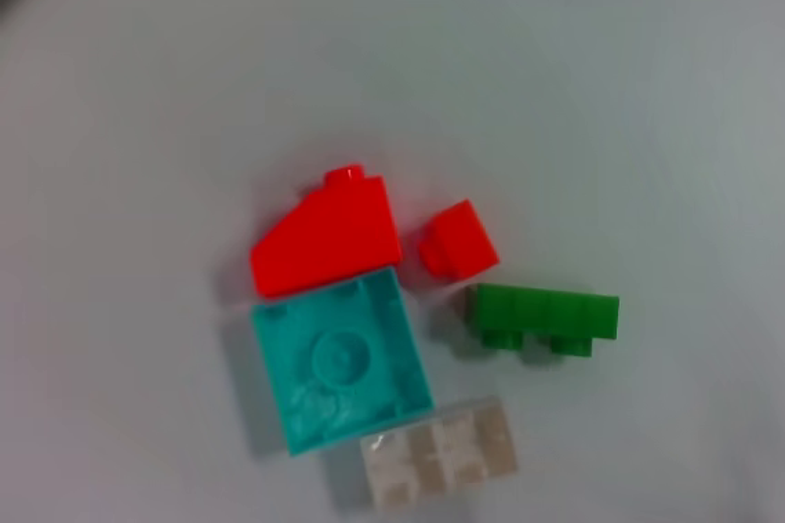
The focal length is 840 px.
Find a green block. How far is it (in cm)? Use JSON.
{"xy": [545, 319], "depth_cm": 18.4}
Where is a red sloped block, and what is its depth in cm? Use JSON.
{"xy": [327, 235], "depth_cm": 18.1}
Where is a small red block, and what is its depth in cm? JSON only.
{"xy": [458, 240], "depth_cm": 18.4}
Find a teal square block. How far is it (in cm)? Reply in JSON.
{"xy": [340, 363], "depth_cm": 18.2}
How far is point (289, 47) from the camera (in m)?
0.197
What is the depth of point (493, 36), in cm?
20.3
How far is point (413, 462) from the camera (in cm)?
18.0
